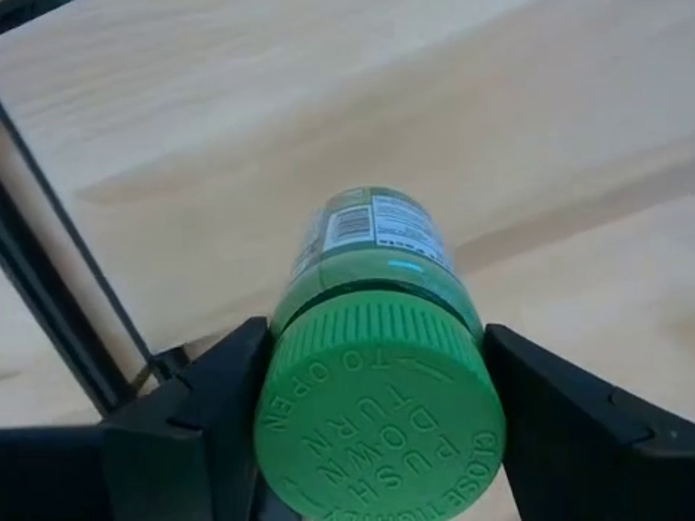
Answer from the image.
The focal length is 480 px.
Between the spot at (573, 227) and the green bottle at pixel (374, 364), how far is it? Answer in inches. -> 11.9 in
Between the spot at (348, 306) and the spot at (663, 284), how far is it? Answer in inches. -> 13.7 in
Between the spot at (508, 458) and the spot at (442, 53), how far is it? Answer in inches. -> 8.7 in
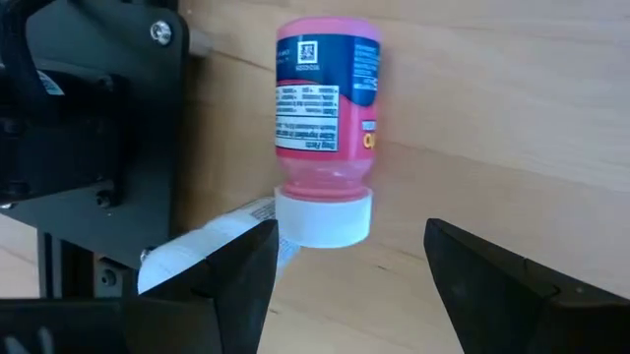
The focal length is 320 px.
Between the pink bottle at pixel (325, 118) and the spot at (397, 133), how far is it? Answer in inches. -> 1.5 in
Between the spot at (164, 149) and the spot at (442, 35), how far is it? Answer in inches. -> 5.0 in
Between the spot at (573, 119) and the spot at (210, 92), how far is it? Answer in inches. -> 6.3 in
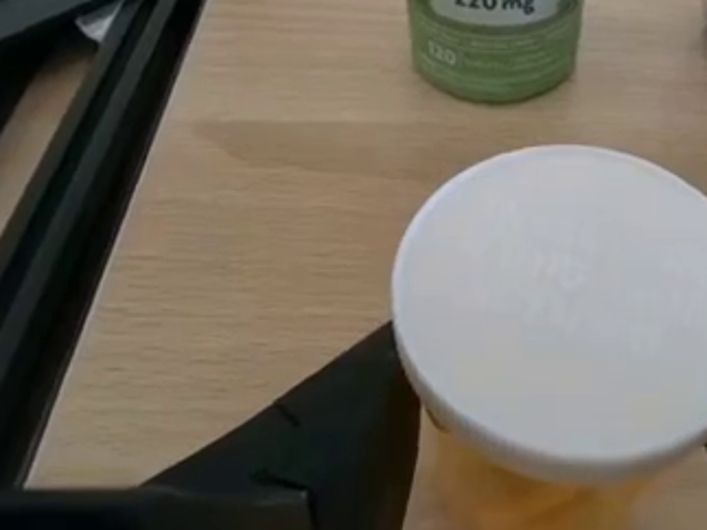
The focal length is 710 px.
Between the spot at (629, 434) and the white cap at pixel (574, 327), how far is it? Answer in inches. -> 0.5 in
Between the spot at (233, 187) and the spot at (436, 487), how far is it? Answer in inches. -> 3.7 in
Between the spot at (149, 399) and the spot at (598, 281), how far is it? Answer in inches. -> 4.3 in
